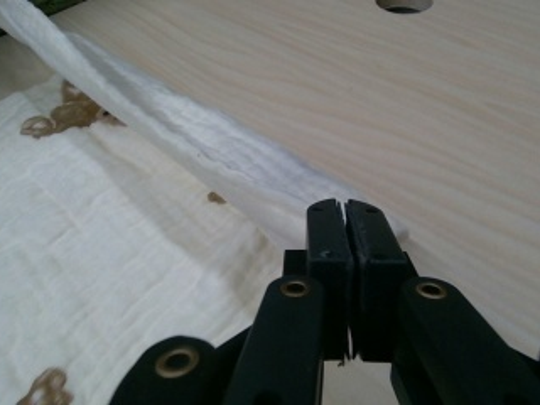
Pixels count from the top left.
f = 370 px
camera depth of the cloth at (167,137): 21 cm
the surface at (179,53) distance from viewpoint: 30 cm
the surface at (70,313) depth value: 18 cm
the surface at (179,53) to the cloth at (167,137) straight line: 12 cm
